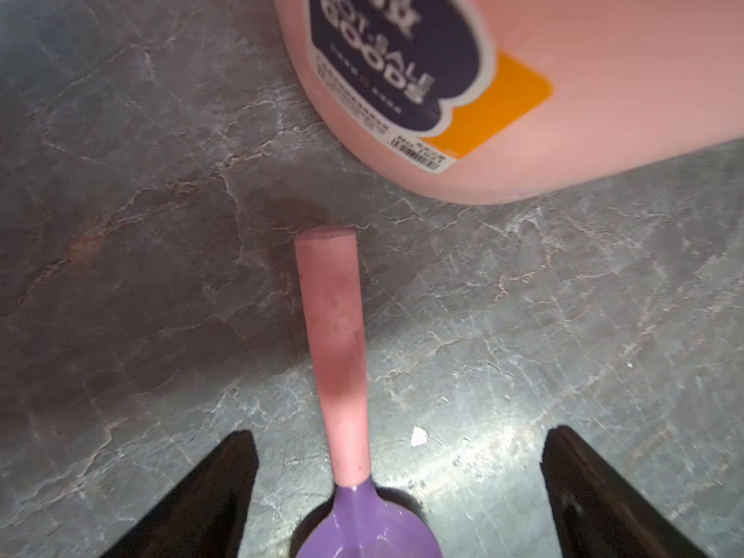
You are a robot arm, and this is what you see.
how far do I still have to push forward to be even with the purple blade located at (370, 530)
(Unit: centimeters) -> 2.5 cm
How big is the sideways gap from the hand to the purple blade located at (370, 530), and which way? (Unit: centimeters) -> Left 1.3 cm
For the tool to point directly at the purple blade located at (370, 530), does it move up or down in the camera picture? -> Down
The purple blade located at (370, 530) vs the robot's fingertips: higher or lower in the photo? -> Lower
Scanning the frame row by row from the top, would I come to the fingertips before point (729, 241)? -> No
